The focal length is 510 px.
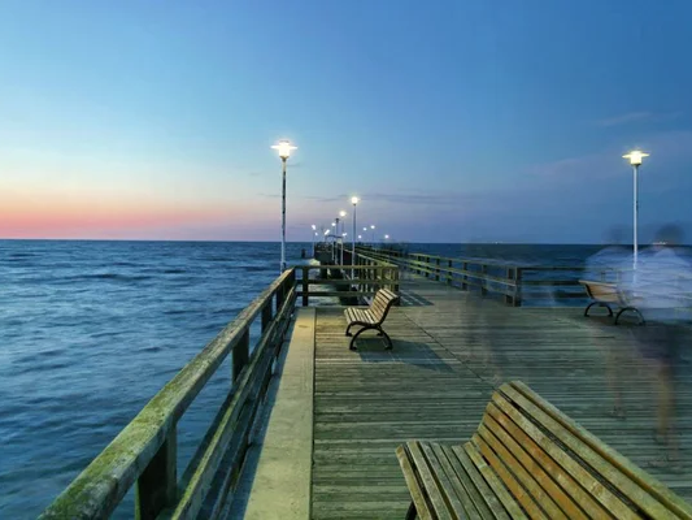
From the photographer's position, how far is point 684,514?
1.17 metres

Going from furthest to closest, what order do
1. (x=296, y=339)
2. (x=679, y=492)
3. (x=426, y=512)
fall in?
(x=296, y=339) → (x=679, y=492) → (x=426, y=512)

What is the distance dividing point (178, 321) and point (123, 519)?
16959 millimetres

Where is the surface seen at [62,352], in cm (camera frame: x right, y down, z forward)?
(-847, 278, 1531)

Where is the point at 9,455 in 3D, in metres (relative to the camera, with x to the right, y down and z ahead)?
(-4.80, 2.79, 7.32)

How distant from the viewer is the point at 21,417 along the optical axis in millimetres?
8986

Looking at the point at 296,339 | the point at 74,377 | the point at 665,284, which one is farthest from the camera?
the point at 74,377

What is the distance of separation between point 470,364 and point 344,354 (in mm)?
1654

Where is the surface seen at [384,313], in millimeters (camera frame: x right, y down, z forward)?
(543, 752, 7009)

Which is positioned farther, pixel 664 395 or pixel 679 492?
pixel 664 395

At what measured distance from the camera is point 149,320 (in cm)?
2210

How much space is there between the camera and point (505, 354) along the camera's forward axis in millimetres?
6816

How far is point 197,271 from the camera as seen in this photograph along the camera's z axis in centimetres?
6235

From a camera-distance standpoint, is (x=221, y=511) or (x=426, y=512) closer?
(x=426, y=512)

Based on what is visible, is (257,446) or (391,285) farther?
(391,285)

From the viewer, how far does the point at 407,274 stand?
22679 mm

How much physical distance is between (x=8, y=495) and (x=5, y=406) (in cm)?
430

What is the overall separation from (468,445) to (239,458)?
4.72ft

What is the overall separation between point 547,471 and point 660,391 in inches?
162

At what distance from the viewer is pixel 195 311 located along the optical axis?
24.9 m

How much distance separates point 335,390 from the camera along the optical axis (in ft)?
16.7

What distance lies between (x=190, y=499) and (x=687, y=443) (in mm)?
3677

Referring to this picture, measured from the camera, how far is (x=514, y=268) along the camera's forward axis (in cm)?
1206
